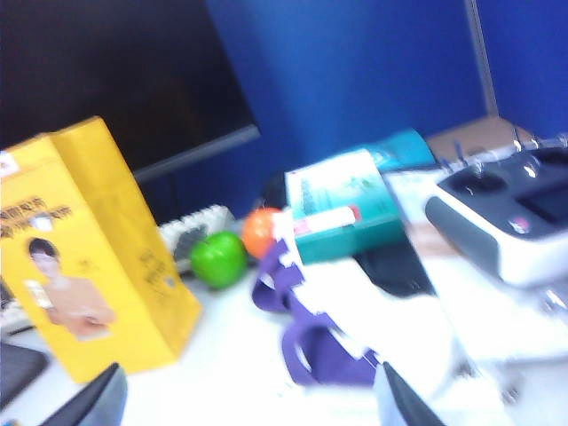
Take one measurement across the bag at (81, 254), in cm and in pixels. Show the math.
True size ~ 27.9 cm
Edges: (23, 142), (142, 371)
Size in pixels = sqrt((142 - 23)**2 + (371 - 142)**2) = 258 px
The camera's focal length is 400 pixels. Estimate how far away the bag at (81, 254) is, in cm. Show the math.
Distance = focal length * true size / size in pixels = 400 * 27.9 / 258 = 43.3 cm
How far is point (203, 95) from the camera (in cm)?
57.8
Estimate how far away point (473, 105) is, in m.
0.70
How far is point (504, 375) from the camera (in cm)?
29.7
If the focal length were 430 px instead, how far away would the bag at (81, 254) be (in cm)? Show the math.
Distance = focal length * true size / size in pixels = 430 * 27.9 / 258 = 46.5 cm
